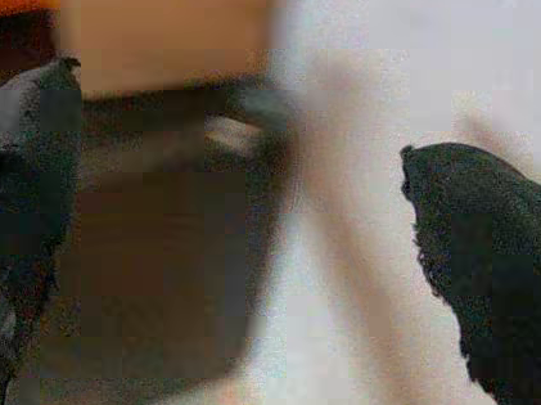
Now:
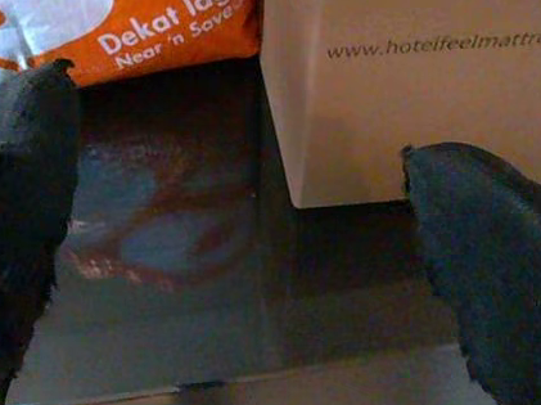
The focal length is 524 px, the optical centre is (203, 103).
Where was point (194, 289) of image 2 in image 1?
hidden
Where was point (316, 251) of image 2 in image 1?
[89, 124]
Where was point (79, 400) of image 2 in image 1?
out of view
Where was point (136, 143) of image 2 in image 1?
out of view
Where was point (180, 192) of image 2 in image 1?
out of view
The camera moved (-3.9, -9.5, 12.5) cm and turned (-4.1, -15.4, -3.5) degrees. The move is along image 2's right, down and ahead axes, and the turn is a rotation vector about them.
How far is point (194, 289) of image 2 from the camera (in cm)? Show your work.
Same point in image 1: hidden, so can't triangulate
Depth by eye ≈ 27.7 cm
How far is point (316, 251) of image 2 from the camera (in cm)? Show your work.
Same point in image 1: (89, 124)
Lens distortion: small
Without the rotation = (89, 124) rotated by (4.1, 15.4, 3.5) degrees = (232, 84)
Disparity in y = 84 - 251 = -167 px
Pixels from centre = 84 - 103 = -19 px
Depth = (focal length * move down - pixels from centre * move ahead) / disparity = (524 * (-9.5) - (-19) * 12.5) / (-167) = (-4978 - (-237.5)) / (-167) = -4740.5 / (-167) = 28.4 cm
